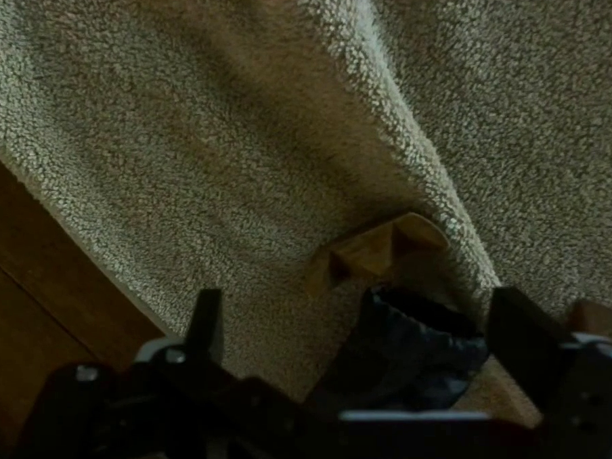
1. What depth would a depth sensor at the camera report for the spot at pixel (326, 357), in m?
0.301 metres
2. Where in the image do you see the blanket, and how far from the camera (in m)?
(249, 167), 0.255 metres
3. 0.39 metres — is the dark pouch closer than that to the camera?
Yes
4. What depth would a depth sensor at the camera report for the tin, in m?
Tin not visible
5. Tell which is farther away: the spot at pixel (28, 431) or the wooden block at (371, 254).
The wooden block at (371, 254)
